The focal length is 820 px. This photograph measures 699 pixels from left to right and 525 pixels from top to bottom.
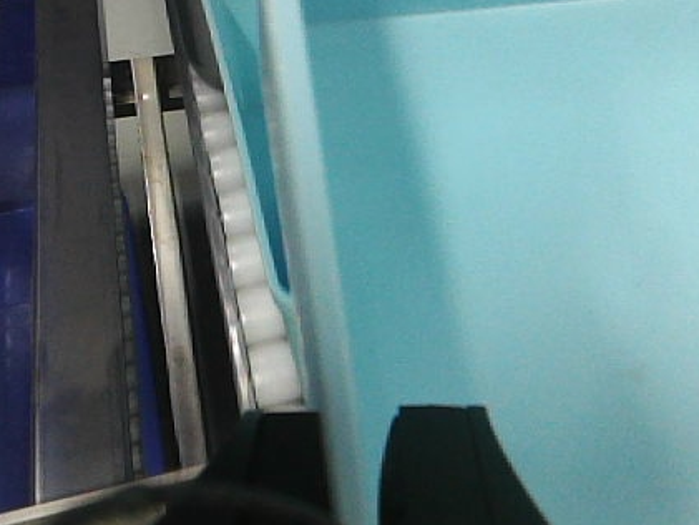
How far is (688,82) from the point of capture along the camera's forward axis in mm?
218

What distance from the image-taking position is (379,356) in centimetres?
19.0

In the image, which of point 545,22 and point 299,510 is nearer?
point 299,510

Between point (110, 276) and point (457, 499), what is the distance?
0.350 meters

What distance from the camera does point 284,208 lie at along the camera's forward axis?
0.407ft

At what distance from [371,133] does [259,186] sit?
0.305 meters

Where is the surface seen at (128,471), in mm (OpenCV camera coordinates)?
(-96, 91, 364)

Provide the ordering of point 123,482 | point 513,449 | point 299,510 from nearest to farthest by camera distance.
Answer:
point 299,510
point 513,449
point 123,482

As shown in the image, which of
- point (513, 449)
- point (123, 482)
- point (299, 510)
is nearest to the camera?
point (299, 510)

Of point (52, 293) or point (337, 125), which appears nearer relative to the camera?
point (337, 125)

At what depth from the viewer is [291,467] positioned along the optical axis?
98mm

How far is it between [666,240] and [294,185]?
0.413ft

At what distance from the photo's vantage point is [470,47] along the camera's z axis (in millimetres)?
219

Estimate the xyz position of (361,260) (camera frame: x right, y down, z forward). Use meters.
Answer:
(0.003, -0.001, 0.200)

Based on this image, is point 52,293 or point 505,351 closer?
point 505,351

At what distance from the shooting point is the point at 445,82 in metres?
0.216

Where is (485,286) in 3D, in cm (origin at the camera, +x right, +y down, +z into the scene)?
(3.3, 0.6, 19.9)

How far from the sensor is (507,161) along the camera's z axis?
21.0 centimetres

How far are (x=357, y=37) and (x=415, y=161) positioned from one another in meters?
0.040

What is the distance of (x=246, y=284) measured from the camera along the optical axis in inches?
17.67

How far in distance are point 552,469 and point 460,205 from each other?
6.6cm

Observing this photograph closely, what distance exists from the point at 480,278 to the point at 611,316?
33mm

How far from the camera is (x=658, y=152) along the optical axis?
212 millimetres
